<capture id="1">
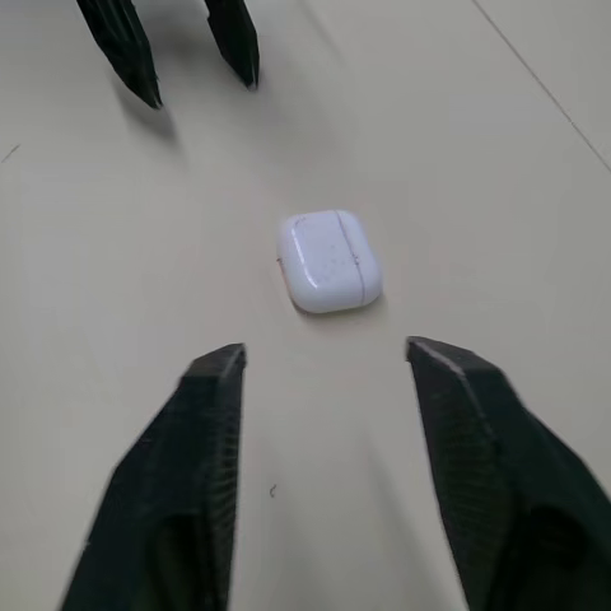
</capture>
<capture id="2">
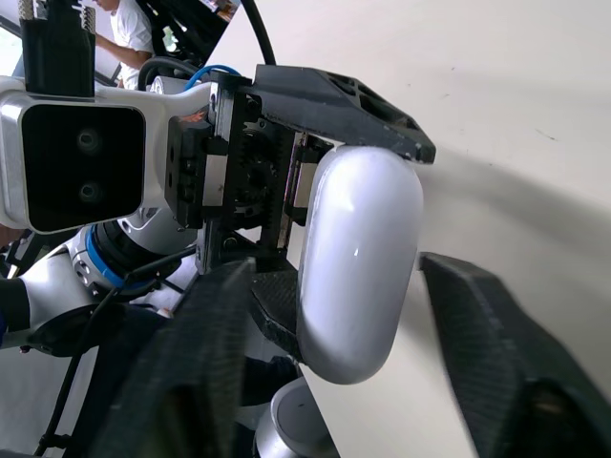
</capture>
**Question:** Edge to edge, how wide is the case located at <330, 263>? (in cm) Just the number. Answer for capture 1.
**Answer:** 4.2

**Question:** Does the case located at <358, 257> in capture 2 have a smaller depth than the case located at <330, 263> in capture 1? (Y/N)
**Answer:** Y

